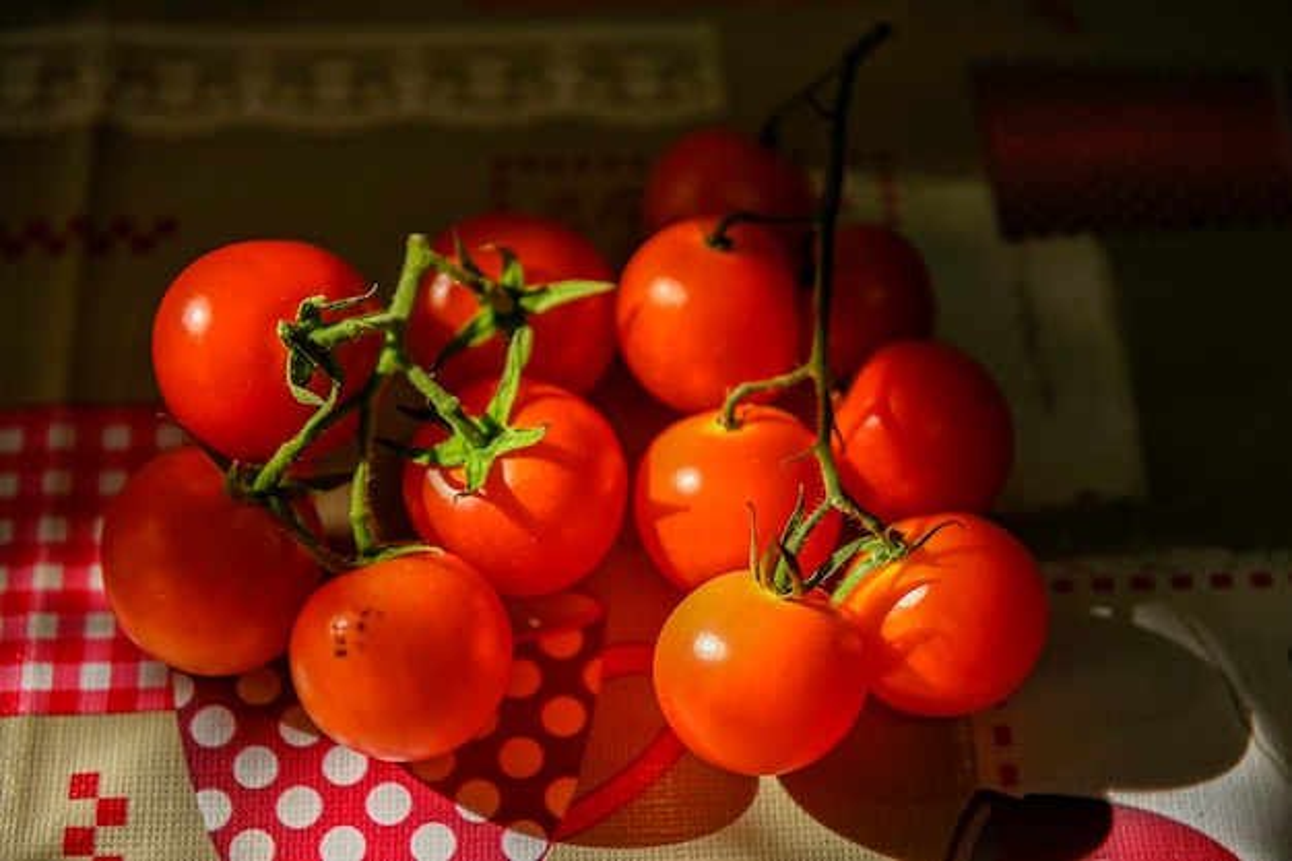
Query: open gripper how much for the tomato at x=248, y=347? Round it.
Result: About 4 centimeters across.
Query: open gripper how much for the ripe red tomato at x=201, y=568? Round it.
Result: About 4 centimeters across.
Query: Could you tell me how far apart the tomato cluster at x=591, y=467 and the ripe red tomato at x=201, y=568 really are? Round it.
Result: That's roughly 7 centimeters.
